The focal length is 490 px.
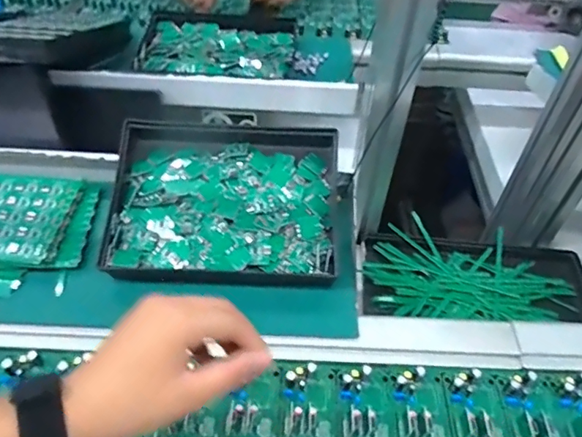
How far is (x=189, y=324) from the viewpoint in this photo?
0.934 feet

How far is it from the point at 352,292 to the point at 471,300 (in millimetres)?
197

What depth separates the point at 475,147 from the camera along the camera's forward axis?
2.931 ft

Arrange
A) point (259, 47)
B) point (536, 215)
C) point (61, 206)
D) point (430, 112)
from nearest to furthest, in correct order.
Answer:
point (61, 206) < point (536, 215) < point (259, 47) < point (430, 112)

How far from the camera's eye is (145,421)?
26.8 centimetres

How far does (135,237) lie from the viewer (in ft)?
1.607

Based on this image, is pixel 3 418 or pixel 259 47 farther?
pixel 259 47

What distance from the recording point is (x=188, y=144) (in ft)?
1.829

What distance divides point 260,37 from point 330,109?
7.22 inches

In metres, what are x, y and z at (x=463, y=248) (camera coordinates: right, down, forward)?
(0.232, 0.041, 0.661)

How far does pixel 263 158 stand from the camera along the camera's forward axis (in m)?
0.536

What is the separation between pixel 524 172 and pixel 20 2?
2.824 ft

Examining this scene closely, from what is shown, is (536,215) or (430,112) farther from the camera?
(430,112)

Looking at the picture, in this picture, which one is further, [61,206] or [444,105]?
[444,105]

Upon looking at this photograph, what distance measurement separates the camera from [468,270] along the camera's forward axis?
0.634 metres

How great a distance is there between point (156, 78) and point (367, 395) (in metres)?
0.466

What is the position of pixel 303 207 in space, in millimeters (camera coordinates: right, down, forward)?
(13, -12, 509)

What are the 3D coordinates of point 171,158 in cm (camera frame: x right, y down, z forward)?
(-13.0, -6.5, 54.0)

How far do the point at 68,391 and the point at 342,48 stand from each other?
2.291 ft

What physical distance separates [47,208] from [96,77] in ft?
0.704

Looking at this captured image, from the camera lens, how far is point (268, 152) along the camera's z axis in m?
0.541

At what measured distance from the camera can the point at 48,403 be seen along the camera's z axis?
26.5cm

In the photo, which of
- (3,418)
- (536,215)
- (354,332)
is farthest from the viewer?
(536,215)
